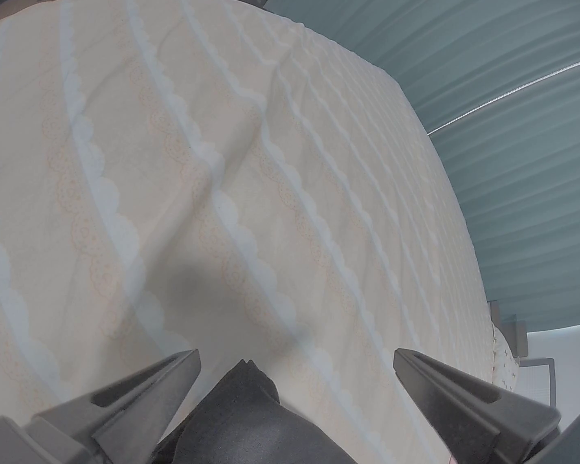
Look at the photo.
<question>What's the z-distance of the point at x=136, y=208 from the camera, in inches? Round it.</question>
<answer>4 in</answer>
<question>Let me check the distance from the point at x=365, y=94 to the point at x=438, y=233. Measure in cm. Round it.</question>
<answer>38 cm</answer>
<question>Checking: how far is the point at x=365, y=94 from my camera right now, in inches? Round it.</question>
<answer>17 in</answer>
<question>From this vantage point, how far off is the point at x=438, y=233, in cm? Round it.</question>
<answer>45 cm</answer>
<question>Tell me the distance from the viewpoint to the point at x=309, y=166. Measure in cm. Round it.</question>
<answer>22 cm</answer>
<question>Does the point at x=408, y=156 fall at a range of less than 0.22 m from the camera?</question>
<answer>no</answer>
